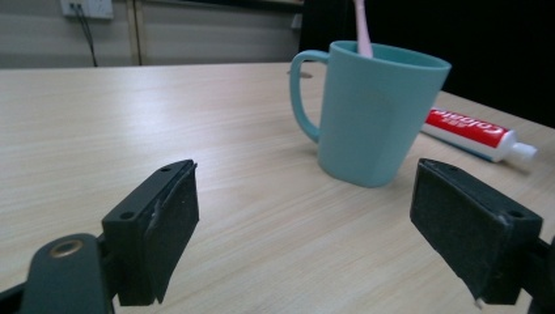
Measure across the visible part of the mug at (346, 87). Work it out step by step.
Actual size ~ 11.1 cm
Edges: (300, 54), (414, 137)
Size in pixels = sqrt((414 - 300)**2 + (137 - 54)**2) = 141 px
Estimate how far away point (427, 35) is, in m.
1.203
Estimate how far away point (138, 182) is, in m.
0.203
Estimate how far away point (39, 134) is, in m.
0.240
